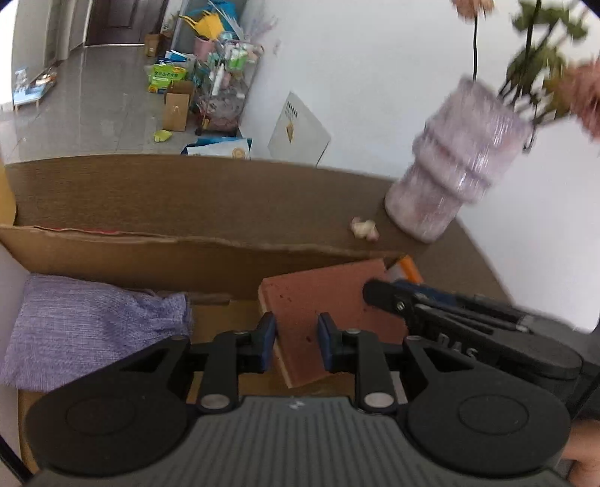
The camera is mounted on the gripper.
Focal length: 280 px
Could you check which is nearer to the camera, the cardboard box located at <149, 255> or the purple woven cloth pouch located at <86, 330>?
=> The purple woven cloth pouch.
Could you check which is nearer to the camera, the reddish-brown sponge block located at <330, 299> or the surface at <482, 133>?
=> The reddish-brown sponge block located at <330, 299>.
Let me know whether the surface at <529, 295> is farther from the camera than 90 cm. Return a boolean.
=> False
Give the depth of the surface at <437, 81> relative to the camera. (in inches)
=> 21.8 in.
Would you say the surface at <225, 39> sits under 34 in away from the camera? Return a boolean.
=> False
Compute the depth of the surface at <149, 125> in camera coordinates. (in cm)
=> 162.8 cm.
